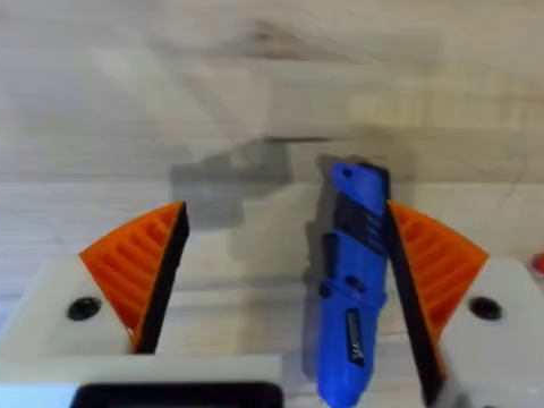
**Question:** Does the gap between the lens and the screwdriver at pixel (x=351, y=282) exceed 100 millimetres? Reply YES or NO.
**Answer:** YES.

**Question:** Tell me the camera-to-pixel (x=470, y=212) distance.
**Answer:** It's about 355 millimetres away.

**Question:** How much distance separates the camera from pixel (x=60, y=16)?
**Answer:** Looks like 276 millimetres.

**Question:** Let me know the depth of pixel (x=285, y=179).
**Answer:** Somewhere near 322 millimetres.

